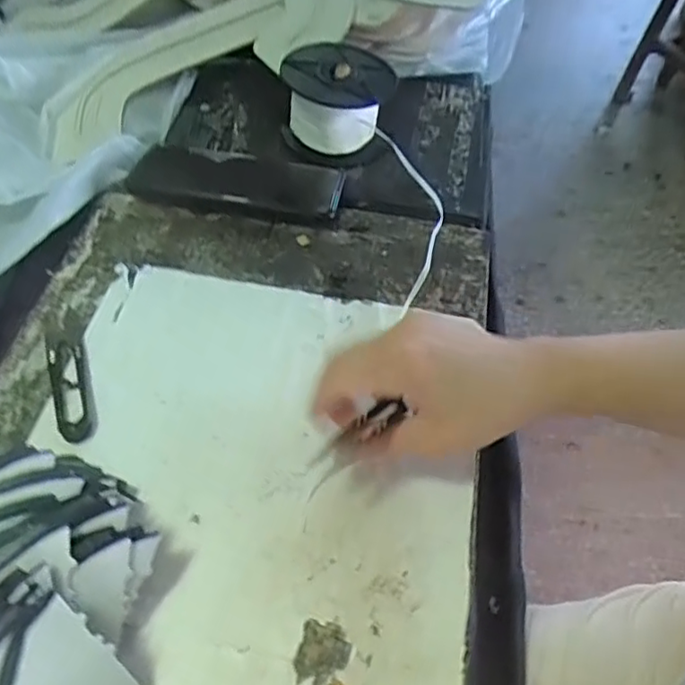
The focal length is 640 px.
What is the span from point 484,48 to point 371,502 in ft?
1.817

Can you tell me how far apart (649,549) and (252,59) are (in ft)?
3.449

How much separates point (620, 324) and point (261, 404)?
137.6 centimetres

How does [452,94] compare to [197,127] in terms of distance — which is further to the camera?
[452,94]

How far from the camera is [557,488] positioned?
1.156m

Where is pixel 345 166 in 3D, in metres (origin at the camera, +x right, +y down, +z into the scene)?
(0.003, -0.152, 0.550)

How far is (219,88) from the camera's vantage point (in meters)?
0.596

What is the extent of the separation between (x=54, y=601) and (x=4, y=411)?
157 millimetres

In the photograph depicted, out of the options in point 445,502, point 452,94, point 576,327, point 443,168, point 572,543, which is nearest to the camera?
point 445,502

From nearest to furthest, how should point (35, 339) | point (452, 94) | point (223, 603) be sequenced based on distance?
point (223, 603) → point (35, 339) → point (452, 94)

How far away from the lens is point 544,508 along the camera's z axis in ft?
3.766

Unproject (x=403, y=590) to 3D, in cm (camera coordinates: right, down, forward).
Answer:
(3.2, 13.0, 33.6)

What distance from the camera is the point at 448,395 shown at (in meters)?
0.329

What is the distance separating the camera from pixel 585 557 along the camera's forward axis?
1.127 m

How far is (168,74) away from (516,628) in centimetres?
55.6

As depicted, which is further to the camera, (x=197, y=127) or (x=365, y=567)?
(x=197, y=127)

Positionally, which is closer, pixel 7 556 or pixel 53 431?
pixel 7 556

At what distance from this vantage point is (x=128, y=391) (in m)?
0.395

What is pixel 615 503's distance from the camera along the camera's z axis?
1164mm

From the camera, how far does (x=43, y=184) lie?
1.572ft

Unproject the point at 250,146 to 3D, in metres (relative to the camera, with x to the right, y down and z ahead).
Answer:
(-0.080, -0.171, 0.558)

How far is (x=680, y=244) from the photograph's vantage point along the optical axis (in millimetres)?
1812

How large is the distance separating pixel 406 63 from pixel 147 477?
0.548m
